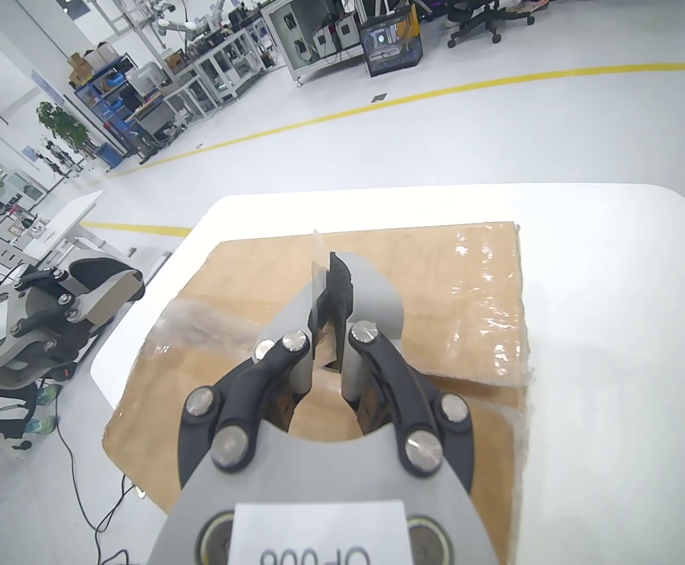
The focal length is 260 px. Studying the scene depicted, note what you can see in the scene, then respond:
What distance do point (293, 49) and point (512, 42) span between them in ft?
7.558

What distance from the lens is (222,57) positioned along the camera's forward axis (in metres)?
3.988

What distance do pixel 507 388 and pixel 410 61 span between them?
114.88 inches

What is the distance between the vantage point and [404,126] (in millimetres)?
1709

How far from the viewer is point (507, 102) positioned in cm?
142.5

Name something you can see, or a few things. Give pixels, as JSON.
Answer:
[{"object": "clear tape", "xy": [317, 278]}]

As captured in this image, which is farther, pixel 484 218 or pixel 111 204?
pixel 111 204

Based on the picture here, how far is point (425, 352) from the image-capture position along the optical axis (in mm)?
143

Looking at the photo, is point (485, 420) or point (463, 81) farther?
point (463, 81)

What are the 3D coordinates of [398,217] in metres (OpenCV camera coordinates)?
(0.118, -0.099, 0.441)

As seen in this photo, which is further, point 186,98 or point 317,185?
point 186,98

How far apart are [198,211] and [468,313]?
253.0 centimetres

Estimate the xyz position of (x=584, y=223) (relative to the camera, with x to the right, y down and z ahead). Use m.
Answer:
(0.323, -0.066, 0.300)

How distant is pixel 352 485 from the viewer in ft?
0.179

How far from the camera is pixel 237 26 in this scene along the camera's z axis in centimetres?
394.2

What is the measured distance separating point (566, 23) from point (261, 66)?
14.221ft

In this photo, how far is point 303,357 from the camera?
84mm

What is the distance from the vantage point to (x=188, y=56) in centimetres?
386.7
